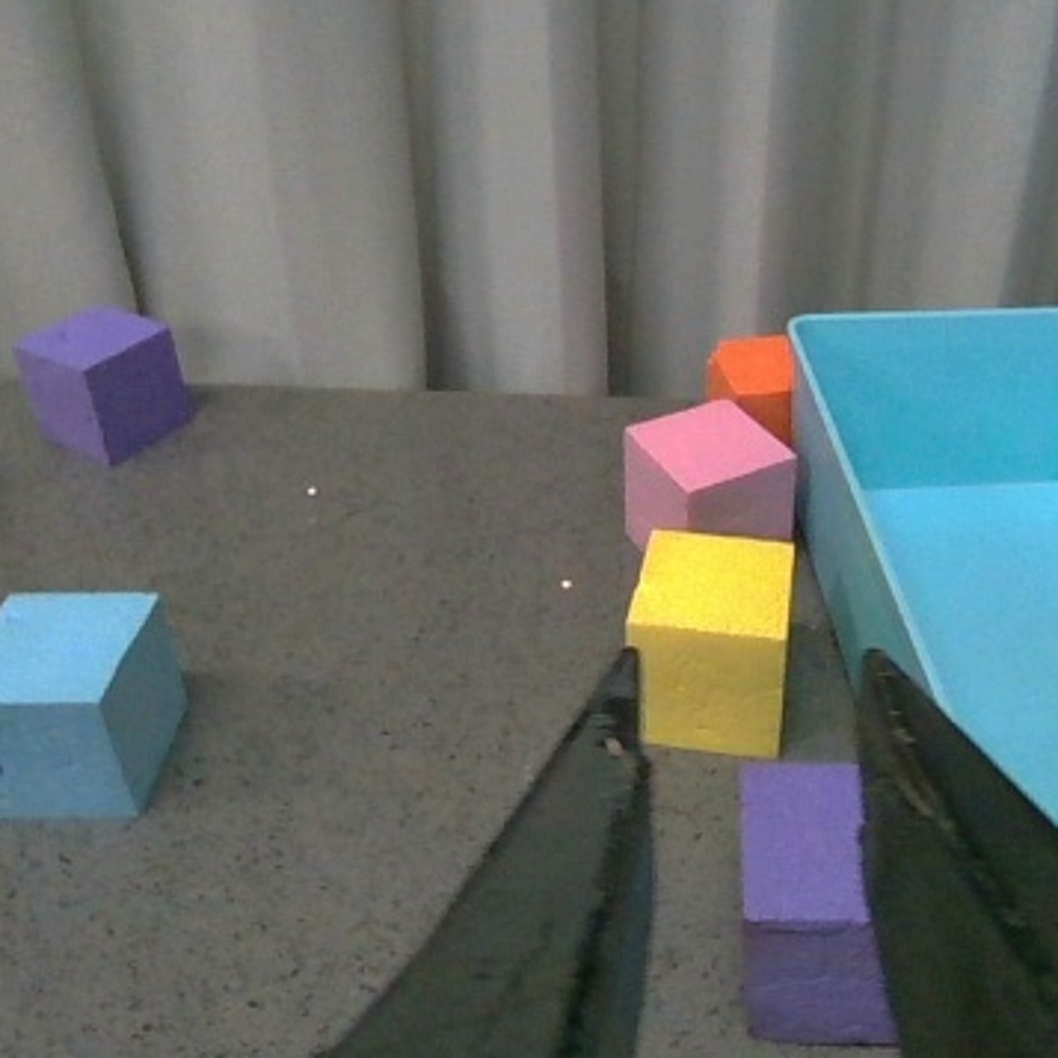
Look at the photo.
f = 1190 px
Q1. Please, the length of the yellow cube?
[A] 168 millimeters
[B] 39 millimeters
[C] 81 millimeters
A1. C

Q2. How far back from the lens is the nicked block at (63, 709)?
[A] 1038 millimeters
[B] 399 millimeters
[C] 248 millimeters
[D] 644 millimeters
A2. B

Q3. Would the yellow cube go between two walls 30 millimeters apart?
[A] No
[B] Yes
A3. A

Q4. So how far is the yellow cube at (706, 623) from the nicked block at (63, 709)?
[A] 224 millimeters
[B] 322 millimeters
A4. A

